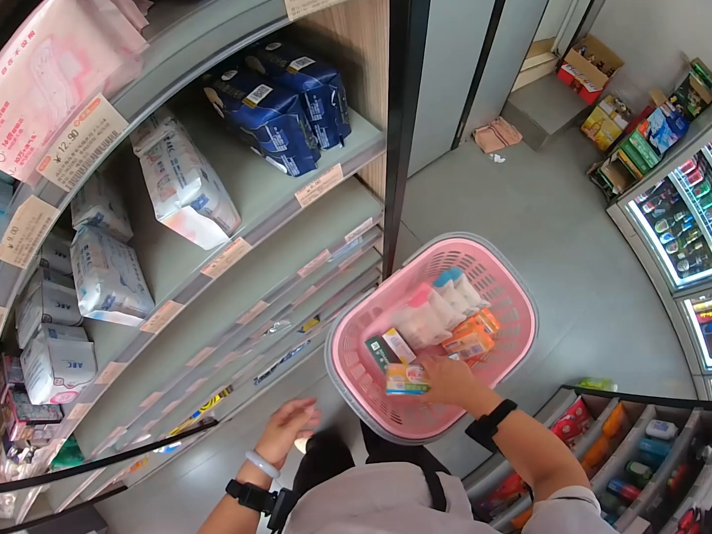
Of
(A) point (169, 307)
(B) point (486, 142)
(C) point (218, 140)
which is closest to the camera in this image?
(A) point (169, 307)

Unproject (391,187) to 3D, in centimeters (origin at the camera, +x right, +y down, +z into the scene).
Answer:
(4.7, -10.6, 39.3)

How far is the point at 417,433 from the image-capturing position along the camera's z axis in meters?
0.502

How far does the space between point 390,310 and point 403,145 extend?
0.530m

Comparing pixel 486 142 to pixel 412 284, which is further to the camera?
pixel 486 142

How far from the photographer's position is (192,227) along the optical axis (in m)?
0.244

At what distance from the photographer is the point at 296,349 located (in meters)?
1.088

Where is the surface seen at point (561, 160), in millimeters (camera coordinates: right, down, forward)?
(1142, -621, 1351)

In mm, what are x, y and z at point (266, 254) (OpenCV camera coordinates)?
(-127, -19, 419)

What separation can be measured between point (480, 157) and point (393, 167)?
1.314 meters

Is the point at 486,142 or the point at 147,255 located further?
the point at 486,142

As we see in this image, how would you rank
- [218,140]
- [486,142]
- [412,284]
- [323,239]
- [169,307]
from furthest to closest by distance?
[486,142]
[412,284]
[323,239]
[218,140]
[169,307]

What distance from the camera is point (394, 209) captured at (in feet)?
1.507

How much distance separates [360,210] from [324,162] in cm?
16.6

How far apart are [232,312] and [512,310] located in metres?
0.548

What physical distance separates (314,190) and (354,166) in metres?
0.053

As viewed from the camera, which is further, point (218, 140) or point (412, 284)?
point (412, 284)

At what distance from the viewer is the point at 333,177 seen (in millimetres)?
308

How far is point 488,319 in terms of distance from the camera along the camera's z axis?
68.6 centimetres

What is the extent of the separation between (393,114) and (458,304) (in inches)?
21.54

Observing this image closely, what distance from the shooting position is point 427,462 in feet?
1.394

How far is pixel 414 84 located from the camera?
21.9 cm

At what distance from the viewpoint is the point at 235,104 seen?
23.6 cm
